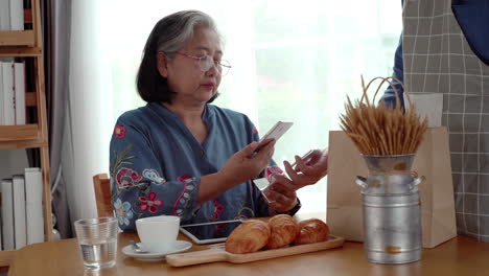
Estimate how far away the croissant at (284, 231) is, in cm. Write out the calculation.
Opposite edges: (282, 214), (282, 247)
Actual span ≈ 6.7 cm
Span in pixels = 247 - 214 = 33 px
Focal length ≈ 1130 px
Depth = focal length · actual span / span in pixels = 1130 · 6.7 / 33 = 229.4 cm
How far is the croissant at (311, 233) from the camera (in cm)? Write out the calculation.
Opposite edges: (294, 239), (329, 234)
Actual span ≈ 7.2 cm
Span in pixels = √((329 - 294)² + (239 - 234)²) = 35 px
Depth = focal length · actual span / span in pixels = 1130 · 7.2 / 35 = 232.5 cm
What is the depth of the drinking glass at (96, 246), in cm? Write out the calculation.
Opposite edges: (96, 217), (96, 269)
Actual span ≈ 10.1 cm
Span in pixels = 269 - 217 = 52 px
Depth = focal length · actual span / span in pixels = 1130 · 10.1 / 52 = 219.5 cm
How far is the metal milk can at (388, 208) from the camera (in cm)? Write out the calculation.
Opposite edges: (387, 155), (390, 263)
Actual span ≈ 20.5 cm
Span in pixels = √((390 - 387)² + (263 - 155)²) = 108 px
Depth = focal length · actual span / span in pixels = 1130 · 20.5 / 108 = 214.5 cm
